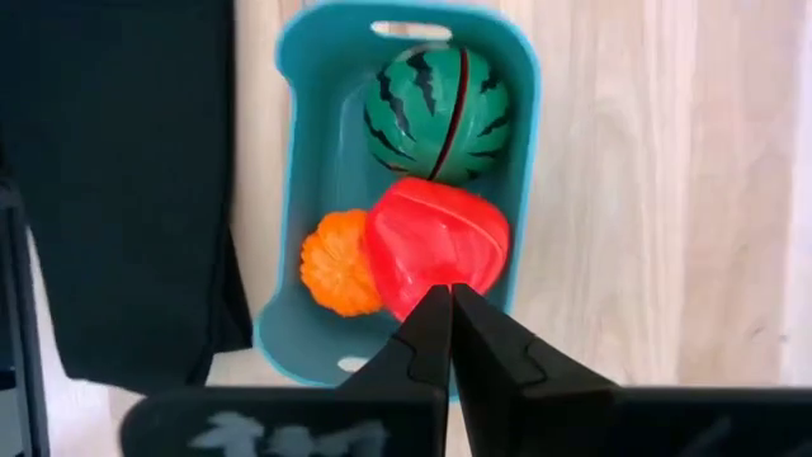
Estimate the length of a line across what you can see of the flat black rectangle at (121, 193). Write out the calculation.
True span ≈ 12.1 cm
Edges: (22, 199), (231, 187)
Span in pixels = sqrt((231 - 22)^2 + (199 - 187)^2) = 209 px
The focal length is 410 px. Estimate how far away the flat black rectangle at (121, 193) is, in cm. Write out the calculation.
Distance from the camera = focal length * true span / span in pixels = 410 * 12.1 / 209 = 23.7 cm
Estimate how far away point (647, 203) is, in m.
0.206
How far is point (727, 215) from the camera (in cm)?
20.2
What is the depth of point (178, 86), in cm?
21.3
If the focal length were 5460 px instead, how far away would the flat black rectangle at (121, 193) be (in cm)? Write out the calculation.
Distance from the camera = focal length * true span / span in pixels = 5460 * 12.1 / 209 = 316.1 cm
